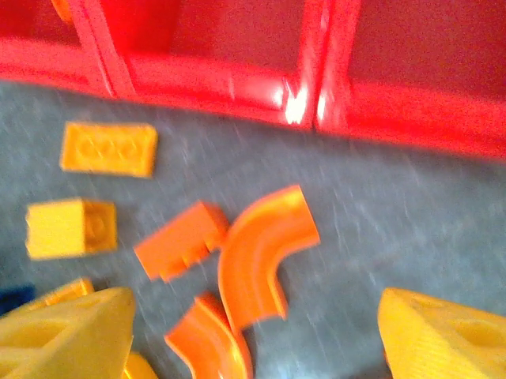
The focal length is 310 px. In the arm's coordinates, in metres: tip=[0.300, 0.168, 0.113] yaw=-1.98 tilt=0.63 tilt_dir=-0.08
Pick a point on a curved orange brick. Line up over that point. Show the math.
Curved orange brick: at (257, 260)
Spot straight below the gripper: (293, 267)
Offset right in the picture ≈ -0.019 m
Offset up in the picture ≈ 0.005 m
Picture right, in the arm's axes = (cos(yaw), sin(yaw)) = (cos(-1.98), sin(-1.98)) = (-0.398, -0.917)
Picture up, in the arm's axes = (-sin(yaw), cos(yaw)) = (0.917, -0.398)
Move = offset right × picture right + offset up × picture up = -0.019 × (-0.398, -0.917) + 0.005 × (0.917, -0.398) = (0.012, 0.015) m
New position = tip + move = (0.300, 0.168) + (0.012, 0.015) = (0.312, 0.183) m
Distance to move = √(0.012² + 0.015²) = 0.019 m
Lined up before moving (within 0.02 m)? 0.019 < 0.02, so yes
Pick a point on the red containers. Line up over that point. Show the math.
Red containers: at (237, 83)
Spot straight below the gripper: (293, 267)
Offset right in the picture ≈ -0.023 m
Offset up in the picture ≈ 0.098 m
Picture right, in the arm's axes = (cos(yaw), sin(yaw)) = (cos(-1.98), sin(-1.98)) = (-0.398, -0.917)
Picture up, in the arm's axes = (-sin(yaw), cos(yaw)) = (0.917, -0.398)
Move = offset right × picture right + offset up × picture up = -0.023 × (-0.398, -0.917) + 0.098 × (0.917, -0.398) = (0.099, -0.018) m
New position = tip + move = (0.300, 0.168) + (0.099, -0.018) = (0.399, 0.150) m
Distance to move = √(0.099² + (-0.018)²) = 0.101 m
Lined up before moving (within 0.02 m)? 0.101 ≥ 0.02, so no
